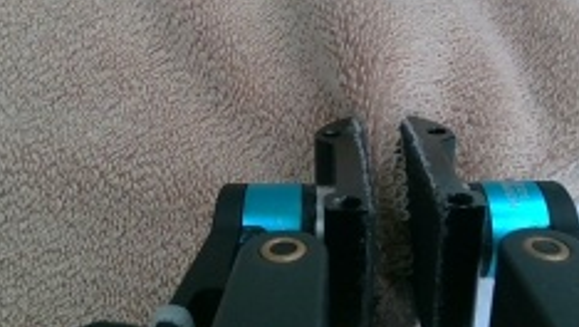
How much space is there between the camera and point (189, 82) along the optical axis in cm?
14.0

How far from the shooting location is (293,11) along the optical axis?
138 mm

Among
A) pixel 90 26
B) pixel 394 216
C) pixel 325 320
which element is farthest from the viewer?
pixel 90 26

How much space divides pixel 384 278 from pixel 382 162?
0.079 ft

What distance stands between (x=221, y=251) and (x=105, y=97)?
0.252 feet

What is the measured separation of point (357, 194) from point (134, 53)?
0.299 feet

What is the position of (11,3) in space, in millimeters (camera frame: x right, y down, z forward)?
(-84, -48, 165)

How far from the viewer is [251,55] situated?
0.448ft

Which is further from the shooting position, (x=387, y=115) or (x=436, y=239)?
(x=387, y=115)

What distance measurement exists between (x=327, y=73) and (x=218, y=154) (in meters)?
0.031

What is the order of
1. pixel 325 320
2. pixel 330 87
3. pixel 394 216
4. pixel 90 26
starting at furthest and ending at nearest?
1. pixel 90 26
2. pixel 330 87
3. pixel 394 216
4. pixel 325 320

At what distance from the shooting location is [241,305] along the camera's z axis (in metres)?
0.062

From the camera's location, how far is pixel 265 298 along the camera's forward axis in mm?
63

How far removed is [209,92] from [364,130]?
4.6 centimetres

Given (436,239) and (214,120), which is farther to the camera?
(214,120)

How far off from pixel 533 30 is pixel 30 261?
0.126m

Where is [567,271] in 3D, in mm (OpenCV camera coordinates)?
(34, 13, 64)

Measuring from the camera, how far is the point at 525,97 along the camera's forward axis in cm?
11.9

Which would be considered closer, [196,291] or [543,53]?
[196,291]

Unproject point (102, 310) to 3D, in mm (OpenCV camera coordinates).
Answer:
(-36, 28, 107)

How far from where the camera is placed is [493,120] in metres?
0.113

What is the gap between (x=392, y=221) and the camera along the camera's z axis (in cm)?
10.3

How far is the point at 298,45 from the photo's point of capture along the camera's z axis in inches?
5.28
